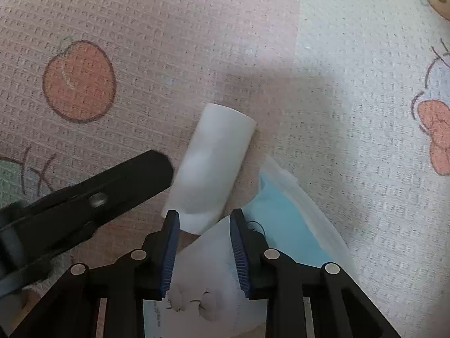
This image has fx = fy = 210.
the white paper roll broader than 6.7 cm
=> nope
What's the distance to the white paper roll from the camera position in cm?
=> 16.8 cm
How long is the white paper roll in reality in cm?
=> 11.2 cm
